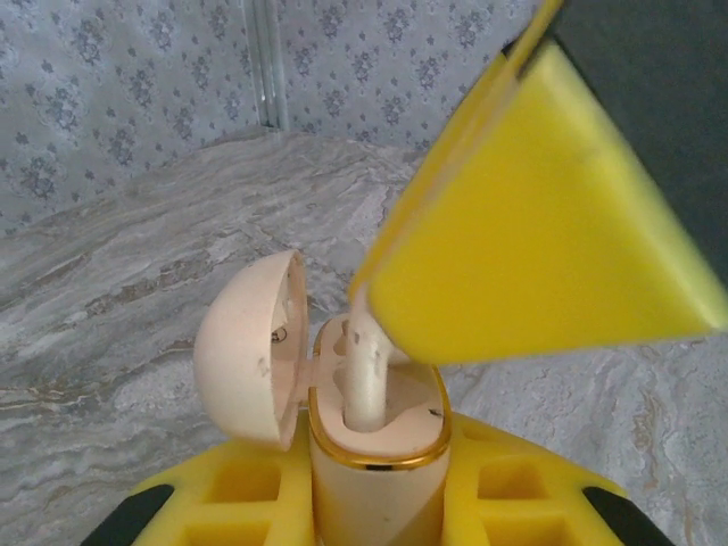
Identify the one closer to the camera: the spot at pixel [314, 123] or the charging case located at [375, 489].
the charging case located at [375, 489]
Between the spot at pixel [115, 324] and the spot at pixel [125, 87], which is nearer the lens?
the spot at pixel [115, 324]
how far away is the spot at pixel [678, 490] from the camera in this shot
25cm
